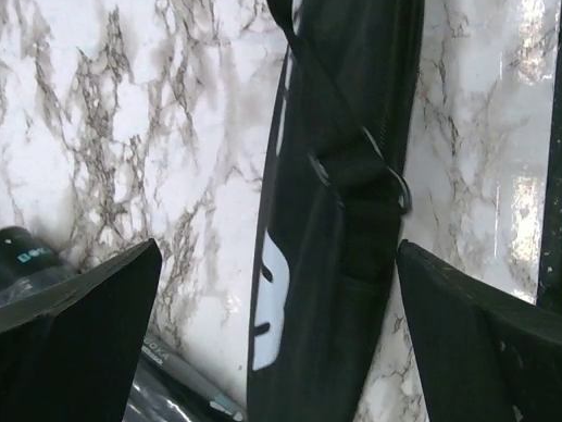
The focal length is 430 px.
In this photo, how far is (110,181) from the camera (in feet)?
1.379

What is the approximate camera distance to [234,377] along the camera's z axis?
398 mm

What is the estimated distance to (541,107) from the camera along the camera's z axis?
30.1cm

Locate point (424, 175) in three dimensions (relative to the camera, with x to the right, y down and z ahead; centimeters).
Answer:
(11.3, -2.8, 33.1)

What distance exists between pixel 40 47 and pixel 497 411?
497mm

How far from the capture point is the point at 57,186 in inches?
17.35

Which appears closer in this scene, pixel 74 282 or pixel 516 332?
pixel 516 332

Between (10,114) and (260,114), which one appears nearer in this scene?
(260,114)

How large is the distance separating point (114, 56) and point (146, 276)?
0.337 metres

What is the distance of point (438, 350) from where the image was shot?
110mm

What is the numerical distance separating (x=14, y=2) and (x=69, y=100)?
0.121 m

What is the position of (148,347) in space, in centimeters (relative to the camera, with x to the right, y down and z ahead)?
(-11.8, 12.2, 38.6)

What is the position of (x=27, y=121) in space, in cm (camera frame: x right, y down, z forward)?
(-26.2, -9.3, 44.5)

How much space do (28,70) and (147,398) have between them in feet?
1.129

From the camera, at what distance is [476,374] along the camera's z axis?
0.087 meters

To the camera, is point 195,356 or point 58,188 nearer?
point 195,356

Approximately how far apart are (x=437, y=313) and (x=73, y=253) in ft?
1.369

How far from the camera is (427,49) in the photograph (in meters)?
0.321

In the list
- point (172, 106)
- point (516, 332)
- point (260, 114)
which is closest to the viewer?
point (516, 332)

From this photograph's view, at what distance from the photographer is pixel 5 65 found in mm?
448

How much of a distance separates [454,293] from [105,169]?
1.280 ft

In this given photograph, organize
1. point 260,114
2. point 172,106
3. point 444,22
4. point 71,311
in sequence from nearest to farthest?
point 71,311, point 444,22, point 260,114, point 172,106

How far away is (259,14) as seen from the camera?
0.359m
